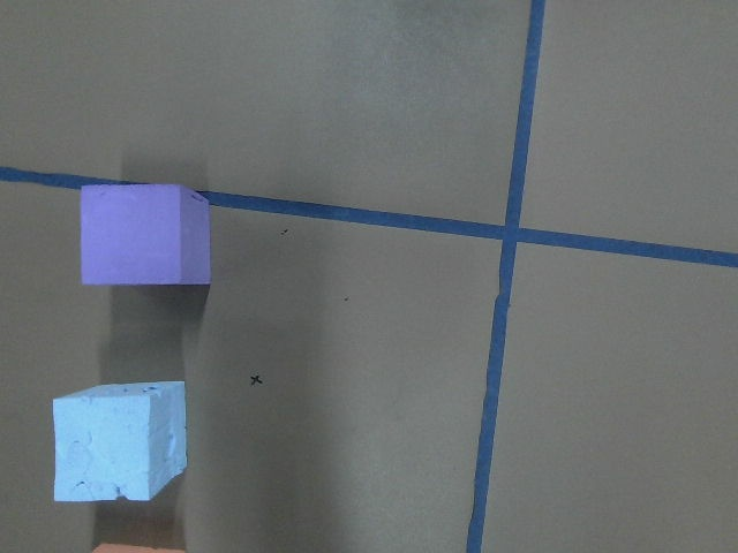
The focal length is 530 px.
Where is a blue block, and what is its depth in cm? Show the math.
Pixel: (119, 442)
Edges: (54, 443), (186, 440)
Size in pixels = sqrt((186 - 54)^2 + (443 - 440)^2) = 132 px
True size ≈ 8.2 cm
Distance = focal length * true size / size in pixels = 530 * 8.2 / 132 = 32.9 cm
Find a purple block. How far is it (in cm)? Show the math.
Pixel: (145, 233)
Edges: (81, 235), (210, 235)
Size in pixels = 210 - 81 = 129 px
True size ≈ 7.9 cm
Distance = focal length * true size / size in pixels = 530 * 7.9 / 129 = 32.5 cm
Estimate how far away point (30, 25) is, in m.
0.380
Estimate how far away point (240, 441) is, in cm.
37.5
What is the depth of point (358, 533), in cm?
37.3
